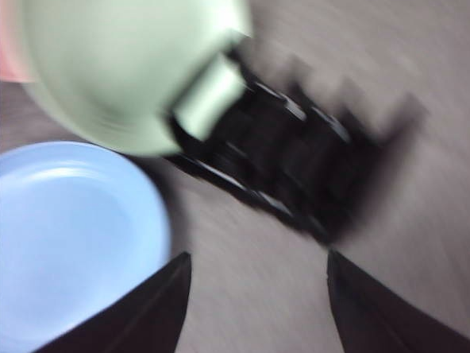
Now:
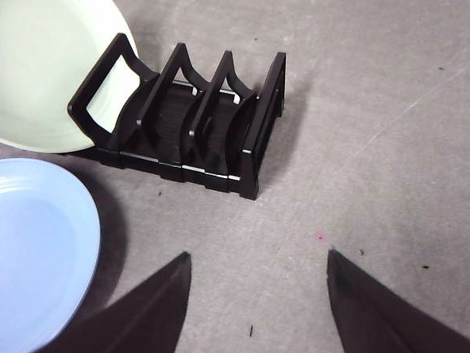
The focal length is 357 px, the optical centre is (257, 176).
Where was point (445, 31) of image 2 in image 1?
out of view
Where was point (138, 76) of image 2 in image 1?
[243, 83]
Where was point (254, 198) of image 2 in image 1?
hidden
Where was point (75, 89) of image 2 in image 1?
[172, 81]
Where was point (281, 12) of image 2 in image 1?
[411, 31]
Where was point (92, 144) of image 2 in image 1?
[177, 151]
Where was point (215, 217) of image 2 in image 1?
[290, 267]
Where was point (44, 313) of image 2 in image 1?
hidden
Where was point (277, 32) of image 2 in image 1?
[402, 56]
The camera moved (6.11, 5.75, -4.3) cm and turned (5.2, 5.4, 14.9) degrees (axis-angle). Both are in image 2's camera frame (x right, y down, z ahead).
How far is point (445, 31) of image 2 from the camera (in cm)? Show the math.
In image 1: out of view, so can't triangulate
Depth by eye ≈ 45.4 cm
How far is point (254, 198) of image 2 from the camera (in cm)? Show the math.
In image 1: hidden, so can't triangulate
Depth by eye ≈ 33.9 cm
